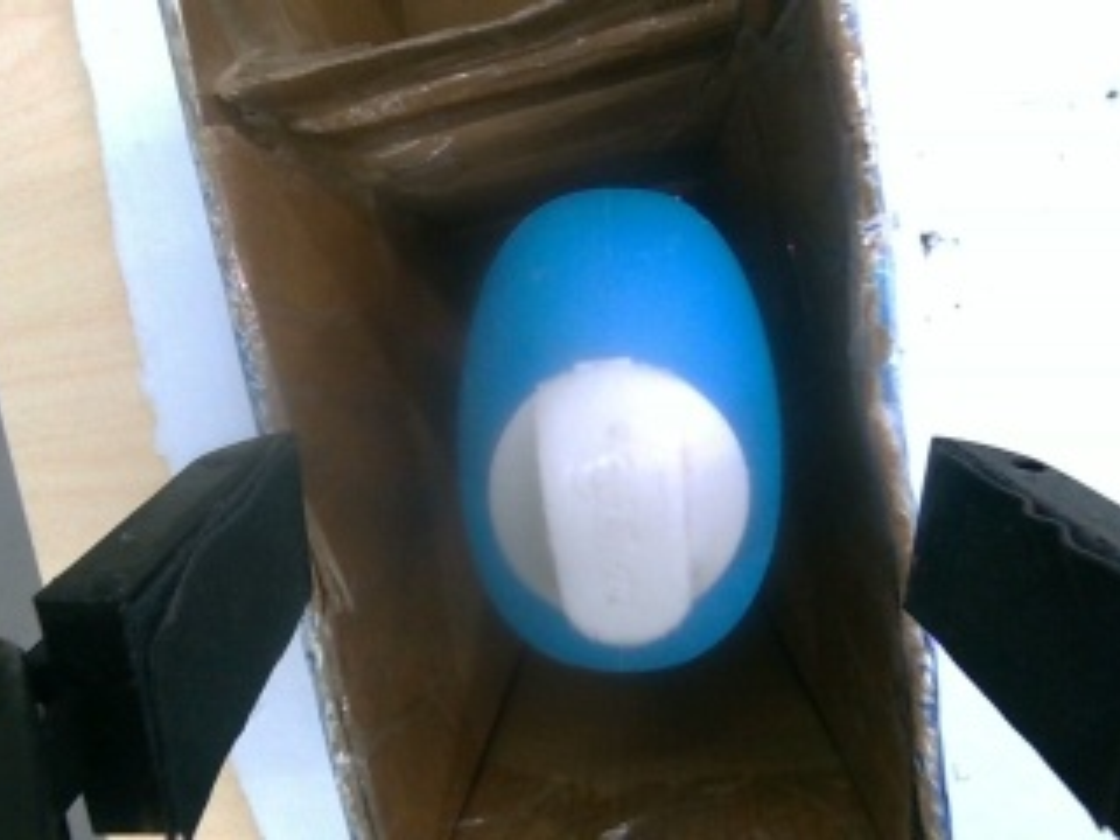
1. Would the white cap at x=617, y=463 go between two walls 5 centimetres apart? True or false?
True.
2. Need depth of the cardboard box at x=400, y=117 from the camera. Spell it out.
Sixteen centimetres.
